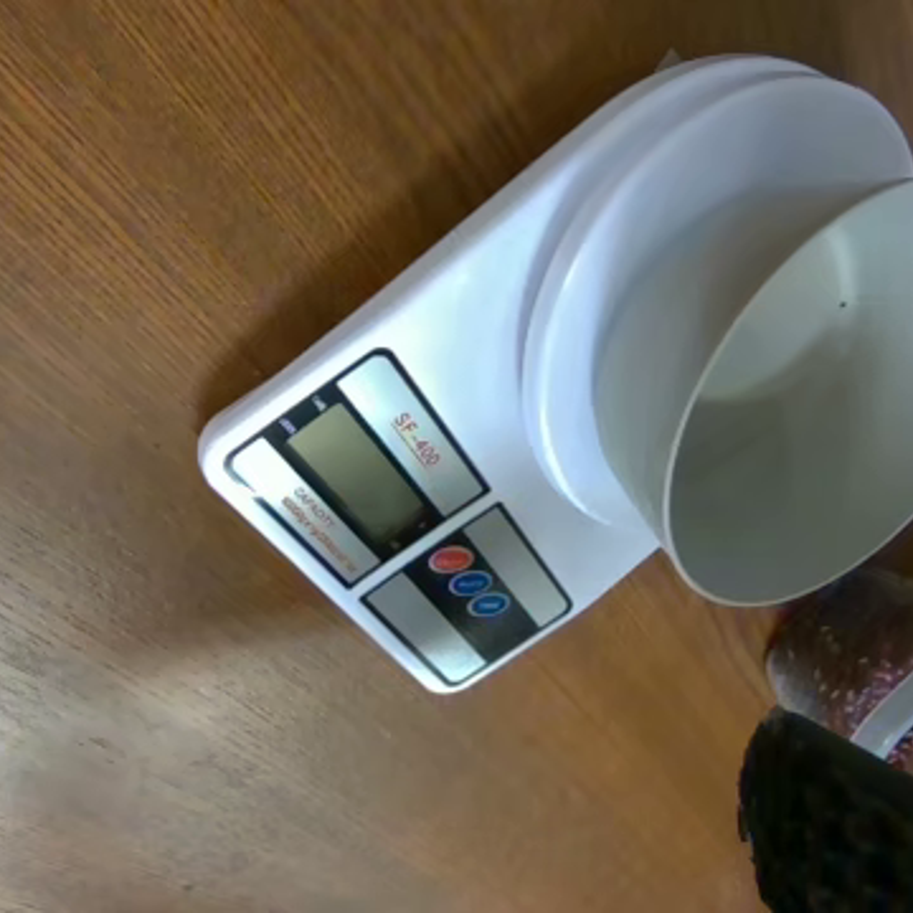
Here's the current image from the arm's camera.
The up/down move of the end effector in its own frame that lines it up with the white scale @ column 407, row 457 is 3.6 cm down.
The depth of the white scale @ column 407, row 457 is 24.5 cm.
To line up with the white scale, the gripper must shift right.
